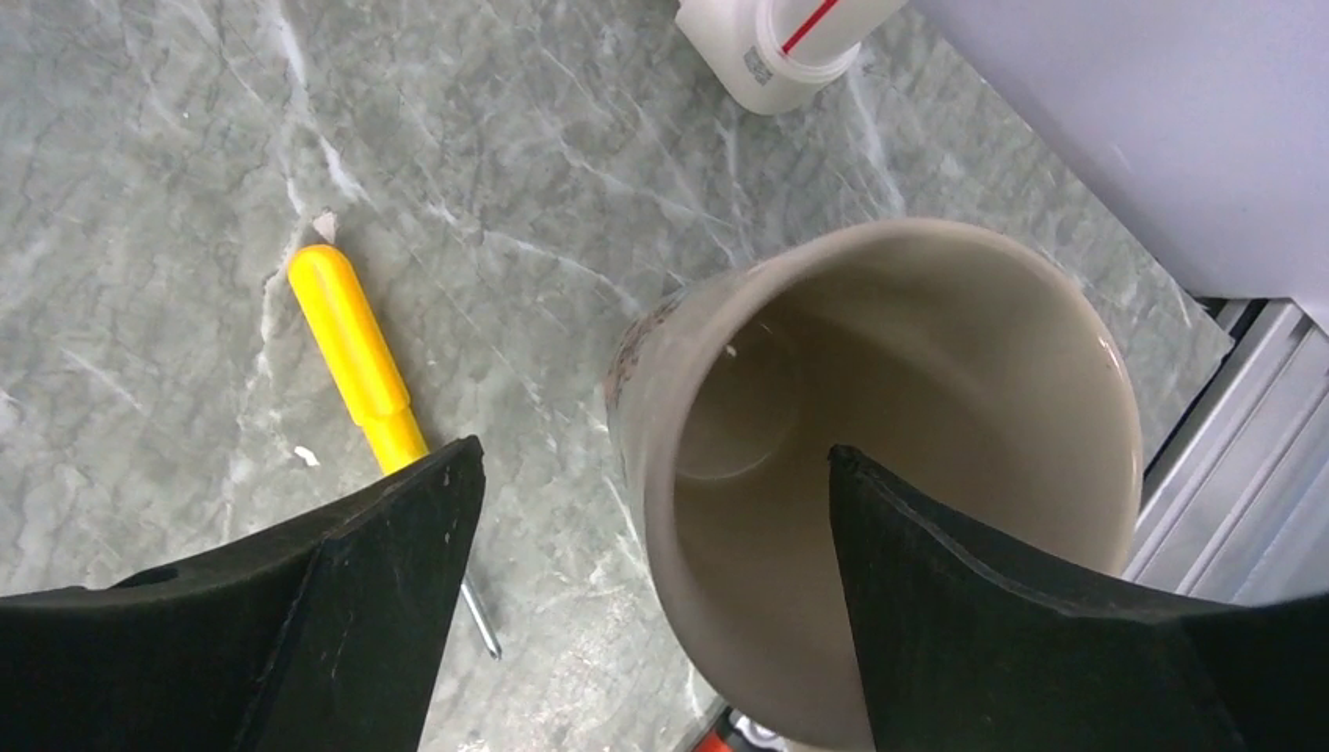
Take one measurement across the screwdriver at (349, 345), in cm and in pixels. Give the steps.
Real size ≈ 1.8 cm
Edge pixels: (323, 357), (380, 333)
Size in the image = sqrt((380 - 323)^2 + (357 - 333)^2) = 62 px
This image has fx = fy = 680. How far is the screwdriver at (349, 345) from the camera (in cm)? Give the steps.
Depth = focal length * real size / size in the image = 680 * 1.8 / 62 = 19.7 cm
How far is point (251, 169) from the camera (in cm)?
21.1
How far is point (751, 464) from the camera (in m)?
0.238
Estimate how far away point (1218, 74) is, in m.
0.228
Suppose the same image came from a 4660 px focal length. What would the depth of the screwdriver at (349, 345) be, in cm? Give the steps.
Depth = focal length * real size / size in the image = 4660 * 1.8 / 62 = 135.3 cm
